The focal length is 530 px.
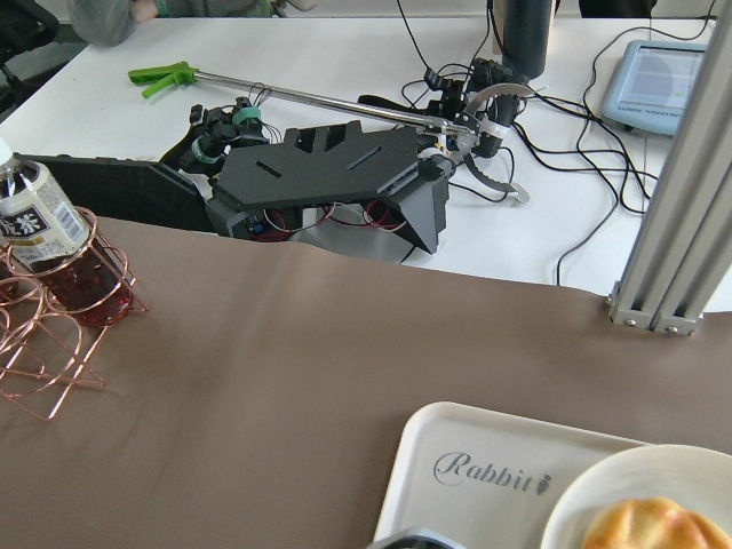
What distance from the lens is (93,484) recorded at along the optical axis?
0.457 meters

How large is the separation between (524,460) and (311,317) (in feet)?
0.772

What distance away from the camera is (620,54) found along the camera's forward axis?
0.880m

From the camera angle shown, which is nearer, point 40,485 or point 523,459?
point 523,459

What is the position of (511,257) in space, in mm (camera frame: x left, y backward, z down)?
(-180, -661, -19)

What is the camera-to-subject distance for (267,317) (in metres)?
0.535

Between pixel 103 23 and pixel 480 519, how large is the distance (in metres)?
1.279

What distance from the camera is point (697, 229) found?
362 millimetres

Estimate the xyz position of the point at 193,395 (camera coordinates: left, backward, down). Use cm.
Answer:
(16.2, -49.4, 11.4)

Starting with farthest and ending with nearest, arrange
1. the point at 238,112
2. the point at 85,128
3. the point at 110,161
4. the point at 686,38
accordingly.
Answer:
the point at 85,128
the point at 686,38
the point at 238,112
the point at 110,161

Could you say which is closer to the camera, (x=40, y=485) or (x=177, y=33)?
(x=40, y=485)

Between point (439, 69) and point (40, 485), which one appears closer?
point (40, 485)

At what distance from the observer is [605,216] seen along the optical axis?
676mm

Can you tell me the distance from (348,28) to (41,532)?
996mm

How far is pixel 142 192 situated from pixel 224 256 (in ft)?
0.601

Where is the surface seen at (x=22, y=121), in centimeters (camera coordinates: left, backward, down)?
(69.7, -106.4, -30.5)

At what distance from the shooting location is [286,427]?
46.0 centimetres

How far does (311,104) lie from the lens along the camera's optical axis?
2.880ft

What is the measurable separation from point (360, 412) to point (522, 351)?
15.1 cm

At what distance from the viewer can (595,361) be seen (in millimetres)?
448

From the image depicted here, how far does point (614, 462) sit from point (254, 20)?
1.147m

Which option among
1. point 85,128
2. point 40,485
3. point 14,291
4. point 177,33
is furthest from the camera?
point 177,33

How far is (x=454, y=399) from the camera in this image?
450 millimetres
